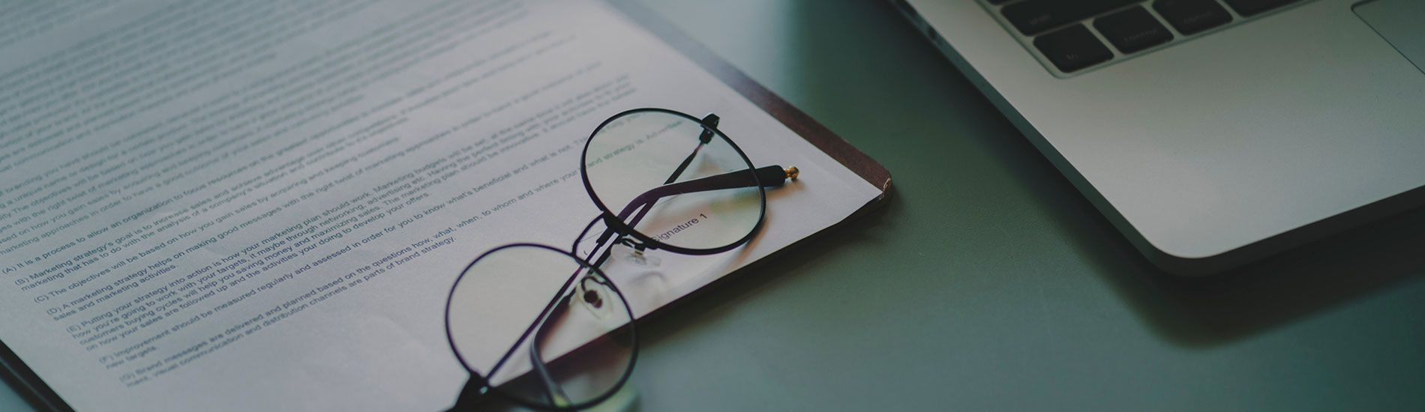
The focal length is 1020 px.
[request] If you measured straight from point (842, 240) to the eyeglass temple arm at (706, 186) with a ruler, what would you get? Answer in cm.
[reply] I get 3.8 cm.
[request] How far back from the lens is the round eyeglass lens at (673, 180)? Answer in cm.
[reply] Approximately 26.9 cm.
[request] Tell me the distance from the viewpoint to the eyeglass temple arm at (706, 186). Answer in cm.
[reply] It's about 26.8 cm away.
